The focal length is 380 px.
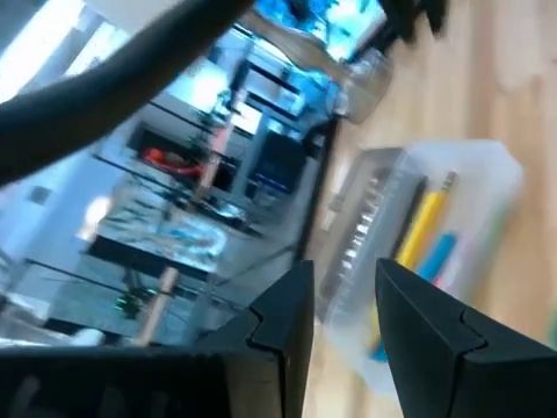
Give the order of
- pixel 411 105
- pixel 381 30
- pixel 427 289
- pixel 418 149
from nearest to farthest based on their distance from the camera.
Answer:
pixel 427 289 → pixel 418 149 → pixel 411 105 → pixel 381 30

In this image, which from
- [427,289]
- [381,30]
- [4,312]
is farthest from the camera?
[4,312]

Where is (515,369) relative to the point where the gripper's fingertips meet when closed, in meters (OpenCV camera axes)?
(0.008, -0.001, -0.067)

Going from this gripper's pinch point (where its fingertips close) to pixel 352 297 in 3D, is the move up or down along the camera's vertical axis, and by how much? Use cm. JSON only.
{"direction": "down", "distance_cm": 7.3}

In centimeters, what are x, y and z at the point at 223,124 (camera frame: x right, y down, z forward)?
(-55.0, -85.3, 389.0)

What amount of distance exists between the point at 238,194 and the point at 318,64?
3.359 m

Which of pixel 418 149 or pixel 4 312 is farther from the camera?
pixel 4 312

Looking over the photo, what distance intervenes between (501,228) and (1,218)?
424.4 cm

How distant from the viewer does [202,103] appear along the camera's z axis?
12.798ft

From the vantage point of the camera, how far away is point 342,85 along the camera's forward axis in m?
0.657

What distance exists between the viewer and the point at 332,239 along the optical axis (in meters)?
0.519

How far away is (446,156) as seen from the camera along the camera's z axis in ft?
1.125

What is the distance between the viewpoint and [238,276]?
389.0 cm

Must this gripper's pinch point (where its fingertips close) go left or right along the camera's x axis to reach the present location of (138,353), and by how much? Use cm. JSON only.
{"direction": "left", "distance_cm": 3.3}

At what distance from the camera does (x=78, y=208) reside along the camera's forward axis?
374.7cm

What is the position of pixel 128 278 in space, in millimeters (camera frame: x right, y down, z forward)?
(-1424, 660, 3708)

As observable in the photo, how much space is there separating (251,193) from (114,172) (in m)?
1.356

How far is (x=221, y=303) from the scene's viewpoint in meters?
3.552

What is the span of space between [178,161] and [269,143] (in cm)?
96.1

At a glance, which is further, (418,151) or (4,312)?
(4,312)

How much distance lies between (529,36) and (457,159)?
0.141 metres

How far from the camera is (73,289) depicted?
3.600m

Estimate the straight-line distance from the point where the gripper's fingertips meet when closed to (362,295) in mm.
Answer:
297

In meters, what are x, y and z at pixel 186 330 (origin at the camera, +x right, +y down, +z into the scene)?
(-0.764, 1.015, 3.205)

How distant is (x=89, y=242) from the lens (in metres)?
3.702

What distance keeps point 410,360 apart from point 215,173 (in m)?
3.922
